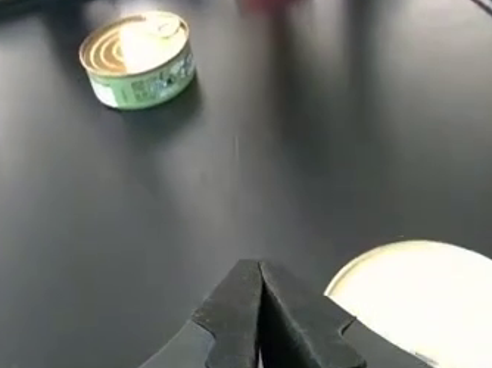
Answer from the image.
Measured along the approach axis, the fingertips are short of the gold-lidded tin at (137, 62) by 0.268 meters.
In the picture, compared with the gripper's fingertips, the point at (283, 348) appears lower.
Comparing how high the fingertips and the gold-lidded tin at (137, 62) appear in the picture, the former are lower.
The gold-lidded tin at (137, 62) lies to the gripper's left.
